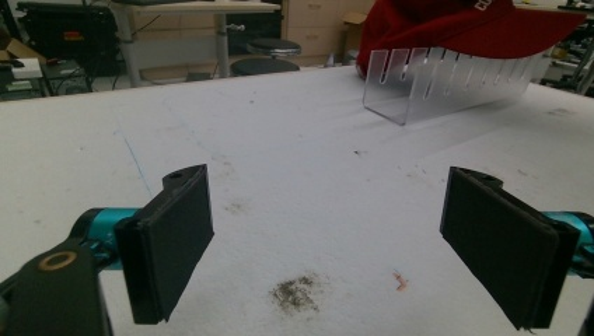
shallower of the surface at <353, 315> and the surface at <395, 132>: The surface at <353, 315>.
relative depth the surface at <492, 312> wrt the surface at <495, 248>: 7.1 cm.
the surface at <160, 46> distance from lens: 173.8 cm.
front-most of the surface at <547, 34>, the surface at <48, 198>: The surface at <48, 198>.
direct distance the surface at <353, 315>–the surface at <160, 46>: 194.7 cm.
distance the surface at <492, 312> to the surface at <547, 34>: 40.0 cm.
